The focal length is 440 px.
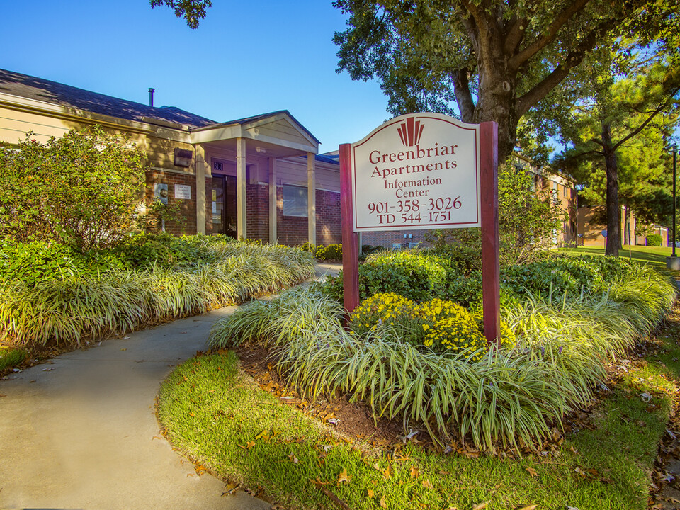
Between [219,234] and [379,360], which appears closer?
[379,360]

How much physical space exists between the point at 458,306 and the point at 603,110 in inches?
532

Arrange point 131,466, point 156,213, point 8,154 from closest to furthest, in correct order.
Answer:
point 131,466 → point 8,154 → point 156,213

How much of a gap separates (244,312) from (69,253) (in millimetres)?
3047

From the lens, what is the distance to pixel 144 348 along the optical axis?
495cm

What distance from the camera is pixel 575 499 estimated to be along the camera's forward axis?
8.00 ft

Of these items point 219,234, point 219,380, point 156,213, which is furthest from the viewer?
point 219,234

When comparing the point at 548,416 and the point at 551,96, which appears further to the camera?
the point at 551,96

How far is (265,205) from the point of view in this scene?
48.3ft

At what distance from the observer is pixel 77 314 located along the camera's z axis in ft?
17.0

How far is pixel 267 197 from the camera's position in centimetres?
1477

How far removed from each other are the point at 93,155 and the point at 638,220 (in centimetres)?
4409

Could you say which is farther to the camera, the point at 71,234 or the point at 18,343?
the point at 71,234

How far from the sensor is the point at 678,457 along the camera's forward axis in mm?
3137

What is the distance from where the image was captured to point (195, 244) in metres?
9.23

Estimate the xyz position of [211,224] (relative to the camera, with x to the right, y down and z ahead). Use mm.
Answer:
(-3816, -915, 13039)

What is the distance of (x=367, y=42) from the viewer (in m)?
12.3

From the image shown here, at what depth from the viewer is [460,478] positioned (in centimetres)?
257

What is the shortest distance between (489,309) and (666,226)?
42302mm

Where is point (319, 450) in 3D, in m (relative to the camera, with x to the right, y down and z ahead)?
(-0.13, 1.25, 2.80)

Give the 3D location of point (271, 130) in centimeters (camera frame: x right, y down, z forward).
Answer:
(-197, -358, 1264)

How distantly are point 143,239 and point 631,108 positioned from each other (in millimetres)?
16133

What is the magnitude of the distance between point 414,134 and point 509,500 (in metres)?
3.29
